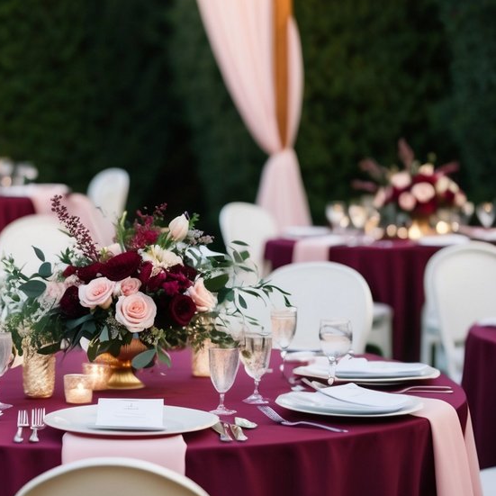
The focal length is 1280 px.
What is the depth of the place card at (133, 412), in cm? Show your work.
Edge pixels: (96, 413), (163, 414)
Actual size ≈ 14.5 cm
Size in the image = √((163 − 96)² + (414 − 413)²) = 67 px
Distance from the camera = focal length × actual size ÷ size in the image = 1280 × 14.5 ÷ 67 = 277.0 cm
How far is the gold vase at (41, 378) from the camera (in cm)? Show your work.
Edge pixels: (36, 353), (36, 399)
Actual size ≈ 11.0 cm
Size in the image = 399 − 353 = 46 px
Distance from the camera = focal length × actual size ÷ size in the image = 1280 × 11.0 ÷ 46 = 306.1 cm
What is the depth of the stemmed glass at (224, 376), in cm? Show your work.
Edge pixels: (224, 346), (221, 416)
Actual size ≈ 14.9 cm
Size in the image = √((224 − 221)² + (416 − 346)²) = 70 px
Distance from the camera = focal length × actual size ÷ size in the image = 1280 × 14.9 ÷ 70 = 272.5 cm
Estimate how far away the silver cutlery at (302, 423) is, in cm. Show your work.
Edge pixels: (258, 405), (345, 433)
Actual size ≈ 20.1 cm
Size in the image = √((345 − 258)² + (433 − 405)²) = 91 px
Distance from the camera = focal length × actual size ÷ size in the image = 1280 × 20.1 ÷ 91 = 282.7 cm
